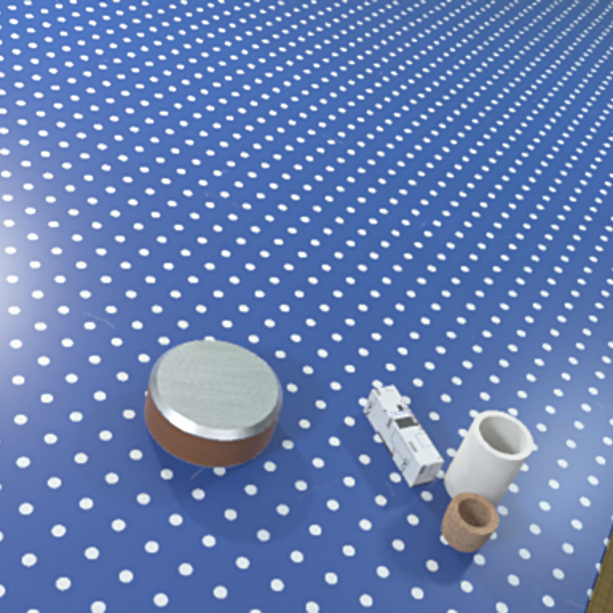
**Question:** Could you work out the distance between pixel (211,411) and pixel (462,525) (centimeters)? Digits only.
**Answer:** 16.7

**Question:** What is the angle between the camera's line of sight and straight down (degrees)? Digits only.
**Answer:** 51

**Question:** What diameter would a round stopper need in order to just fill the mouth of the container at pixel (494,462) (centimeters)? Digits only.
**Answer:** 3.2

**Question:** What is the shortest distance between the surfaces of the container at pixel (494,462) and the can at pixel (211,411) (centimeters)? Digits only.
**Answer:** 11.9

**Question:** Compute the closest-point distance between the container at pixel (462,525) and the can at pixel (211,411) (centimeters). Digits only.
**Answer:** 11.9

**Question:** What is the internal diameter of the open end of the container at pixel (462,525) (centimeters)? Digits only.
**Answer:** 2.2

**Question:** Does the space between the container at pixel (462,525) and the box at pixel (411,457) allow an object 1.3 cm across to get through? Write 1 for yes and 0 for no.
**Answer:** 1

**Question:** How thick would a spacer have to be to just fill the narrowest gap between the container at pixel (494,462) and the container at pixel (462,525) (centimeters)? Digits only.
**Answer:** 0.5

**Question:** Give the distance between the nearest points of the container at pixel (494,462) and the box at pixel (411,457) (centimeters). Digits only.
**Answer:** 0.9

